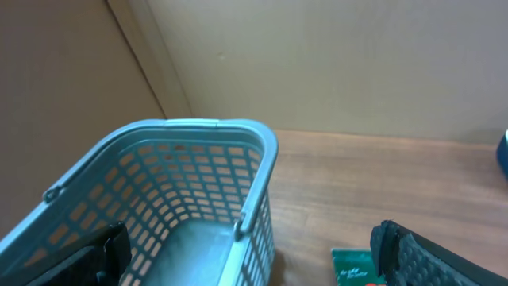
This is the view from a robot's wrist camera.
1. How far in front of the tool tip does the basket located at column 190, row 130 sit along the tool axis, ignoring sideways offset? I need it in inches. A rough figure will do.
I'd say 11 inches.
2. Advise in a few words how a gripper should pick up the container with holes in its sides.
Grip it by the rim.
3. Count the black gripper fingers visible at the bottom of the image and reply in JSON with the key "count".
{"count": 2}
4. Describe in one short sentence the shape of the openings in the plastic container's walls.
The openings are small and rounded, like ovals.
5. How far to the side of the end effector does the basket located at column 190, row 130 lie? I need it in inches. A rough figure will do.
4 inches to the left.
